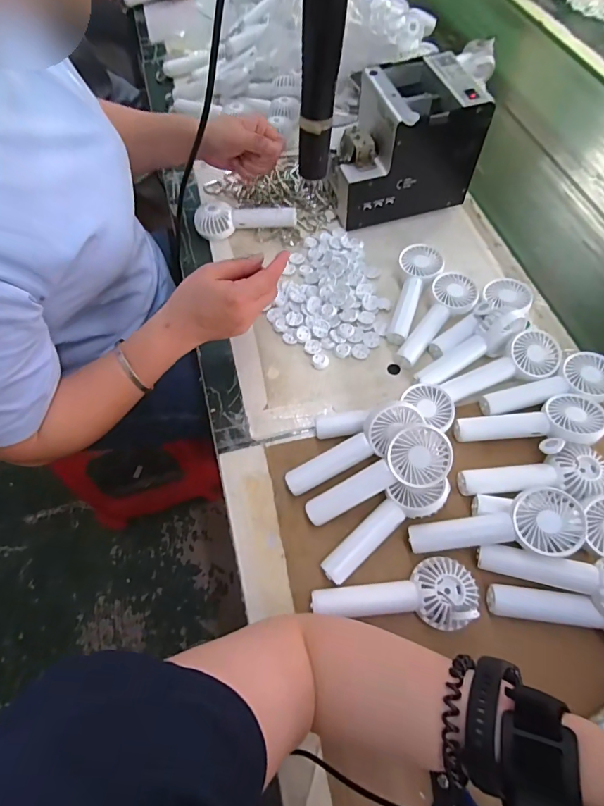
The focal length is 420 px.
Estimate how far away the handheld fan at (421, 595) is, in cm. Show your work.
Endpoints: (312, 591), (480, 614)
Physical size: about 14.5 cm
Size in pixels = sqrt((480 - 312)^2 + (614 - 591)^2) = 170 px
Depth = focal length * physical size / size in pixels = 420 * 14.5 / 170 = 35.8 cm
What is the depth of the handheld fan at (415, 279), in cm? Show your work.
Endpoints: (434, 248), (386, 338)
Physical size: about 12.8 cm
Size in pixels = sqrt((434 - 386)^2 + (338 - 248)^2) = 102 px
Depth = focal length * physical size / size in pixels = 420 * 12.8 / 102 = 52.7 cm
